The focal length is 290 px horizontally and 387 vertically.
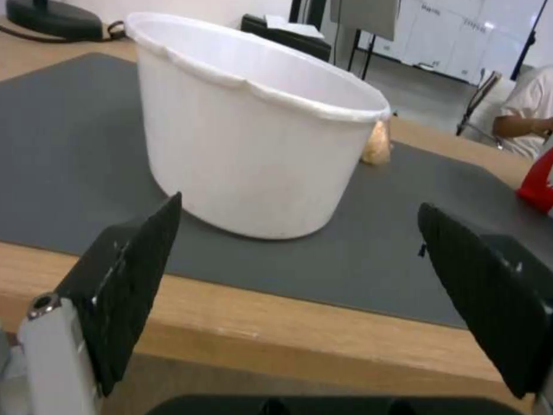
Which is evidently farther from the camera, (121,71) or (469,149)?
(469,149)

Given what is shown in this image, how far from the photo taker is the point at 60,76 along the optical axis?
1.179 feet

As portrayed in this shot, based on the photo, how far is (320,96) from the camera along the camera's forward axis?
0.338 meters

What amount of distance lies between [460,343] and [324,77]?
9.55 inches

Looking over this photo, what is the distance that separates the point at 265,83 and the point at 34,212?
255 mm

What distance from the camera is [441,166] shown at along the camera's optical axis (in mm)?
533

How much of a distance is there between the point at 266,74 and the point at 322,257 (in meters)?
0.202

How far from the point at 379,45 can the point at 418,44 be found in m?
0.352

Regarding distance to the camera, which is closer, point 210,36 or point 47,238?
point 47,238

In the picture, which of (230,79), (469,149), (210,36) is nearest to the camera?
(230,79)

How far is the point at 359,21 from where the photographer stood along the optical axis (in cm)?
170.9

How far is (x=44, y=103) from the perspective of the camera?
299 mm

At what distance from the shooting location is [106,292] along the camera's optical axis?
0.239 ft

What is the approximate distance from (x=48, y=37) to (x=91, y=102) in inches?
9.98

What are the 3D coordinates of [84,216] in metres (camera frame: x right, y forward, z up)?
(-0.135, 0.200, -0.005)

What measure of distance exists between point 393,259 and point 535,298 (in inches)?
7.90

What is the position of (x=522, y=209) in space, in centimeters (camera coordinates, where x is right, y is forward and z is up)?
(41.8, 47.7, -0.3)

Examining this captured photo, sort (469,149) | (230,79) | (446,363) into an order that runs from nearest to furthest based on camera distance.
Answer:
1. (230,79)
2. (446,363)
3. (469,149)

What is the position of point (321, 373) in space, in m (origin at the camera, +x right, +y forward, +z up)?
(0.030, 0.187, -0.082)

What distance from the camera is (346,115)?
18.0 cm

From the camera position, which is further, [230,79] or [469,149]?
[469,149]

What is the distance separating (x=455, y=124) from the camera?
2.954m

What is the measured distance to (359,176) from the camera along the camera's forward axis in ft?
1.265
